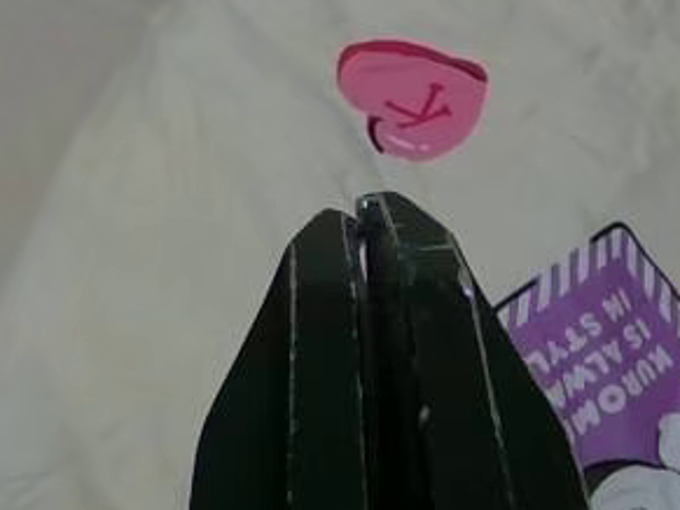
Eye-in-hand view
### Quick sanity check: the surface at column 316, row 403 more than 140 mm out from the camera?
[A] No
[B] Yes
A

### What distance separates the surface at column 524, row 469 from the camera?
[A] 71 mm
[B] 131 mm
[C] 439 mm
[D] 240 mm
A

### Looking at this photo, what's the depth of the surface at column 36, row 349?
[A] 579 mm
[B] 356 mm
[C] 943 mm
[D] 1534 mm
B

### distance camera the surface at column 181, row 106
[A] 675 mm
[B] 401 mm
[C] 238 mm
[D] 141 mm
B

### Find the depth of the surface at column 309, row 370.
[A] 180 mm
[B] 50 mm
[C] 77 mm
[D] 118 mm
C

### distance from camera to the surface at column 195, row 153?
[A] 391 mm
[B] 768 mm
A

### Compute the depth of the surface at column 475, row 183 in camera coordinates.
[A] 202 mm
[B] 398 mm
[C] 785 mm
B

